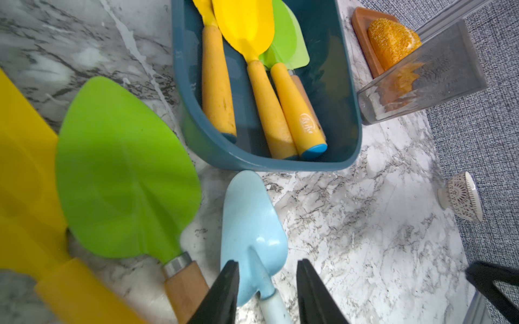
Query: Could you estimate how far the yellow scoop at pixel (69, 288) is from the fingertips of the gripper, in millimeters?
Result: 90 mm.
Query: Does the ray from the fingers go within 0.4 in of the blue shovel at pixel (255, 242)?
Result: Nope.
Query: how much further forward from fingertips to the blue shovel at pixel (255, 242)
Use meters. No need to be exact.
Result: 0.03 m.
